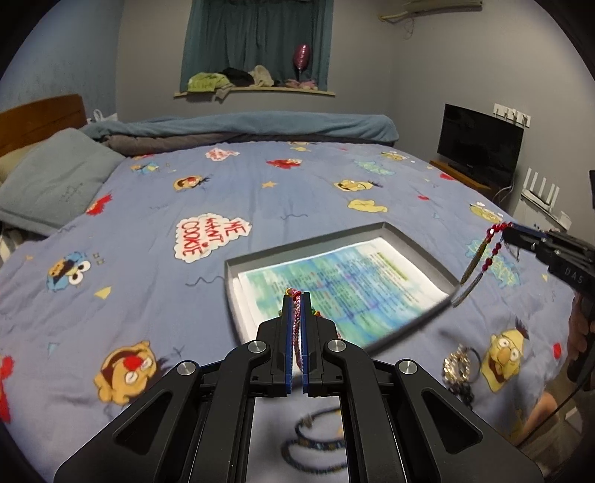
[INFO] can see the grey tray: True
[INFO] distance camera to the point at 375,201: 22.0 in
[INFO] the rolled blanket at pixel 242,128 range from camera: 40.3 in
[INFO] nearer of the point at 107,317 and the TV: The point at 107,317
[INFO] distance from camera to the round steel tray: Not in frame
